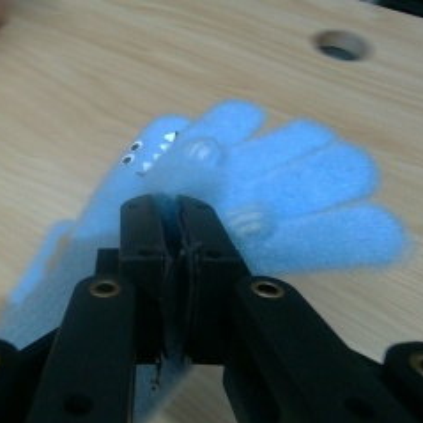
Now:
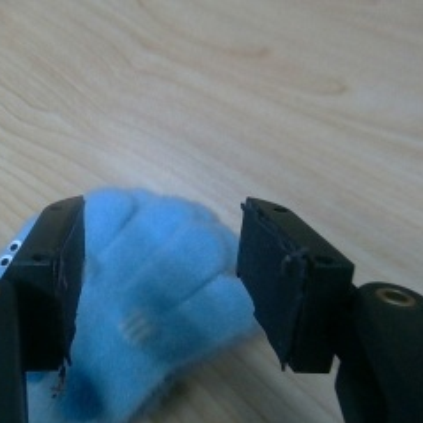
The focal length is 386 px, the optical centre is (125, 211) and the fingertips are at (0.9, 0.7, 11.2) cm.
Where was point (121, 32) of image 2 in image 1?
[85, 103]
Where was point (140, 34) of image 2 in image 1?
[100, 104]
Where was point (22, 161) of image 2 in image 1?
[25, 194]
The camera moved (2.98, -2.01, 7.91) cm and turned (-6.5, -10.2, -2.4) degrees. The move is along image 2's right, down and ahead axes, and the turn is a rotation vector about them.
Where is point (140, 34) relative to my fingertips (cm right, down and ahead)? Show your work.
Same point in image 1: (100, 104)
Lens distortion: small
Corrected for the turn = (100, 104) rotated by (6.5, 10.2, 2.4) degrees = (175, 55)
Disparity in x = 175 - 140 = 35 px
Pixels from centre = 175 - 125 = 50 px
Depth = (focal length · move right - pixels from centre · move ahead) / disparity = (386 · 2.98 - 50 · 7.91) / 35 = (1150.28 - 395.5) / 35 = 754.78 / 35 = 21.6 cm
Right of the camera = (x - centre x) · depth / focal length = (140 - 125) · 21.6 / 386 = 0.8 cm
Down from the camera = (y - centre y) · depth / focal length = (34 - 211) · 21.6 / 386 = -9.9 cm
Offset = (right, down, depth) - fingertips = (0.8, -9.9, 21.6) - (0.9, 0.7, 11.2) = (-0.1, -10.6, 10.4) cm
If I closed now, would that point be between the fingertips? no
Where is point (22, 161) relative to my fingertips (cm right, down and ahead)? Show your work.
Same point in image 1: (25, 194)
Lens distortion: small
Corrected for the turn = (25, 194) rotated by (6.5, 10.2, 2.4) degrees = (97, 148)
Disparity in x = 97 - 22 = 75 px
Pixels from centre = 97 - 125 = -28 px
Depth = (focal length · move right - pixels from centre · move ahead) / disparity = (386 · 2.98 - (-28) · 7.91) / 75 = (1150.28 - (-221.48)) / 75 = 1371.76 / 75 = 18.3 cm
Right of the camera = (x - centre x) · depth / focal length = (22 - 125) · 18.3 / 386 = -4.9 cm
Down from the camera = (y - centre y) · depth / focal length = (161 - 211) · 18.3 / 386 = -2.4 cm
Offset = (right, down, depth) - fingertips = (-4.9, -2.4, 18.3) - (0.9, 0.7, 11.2) = (-5.8, -3.1, 7.1) cm
If I closed now, would that point be between the fingertips? no
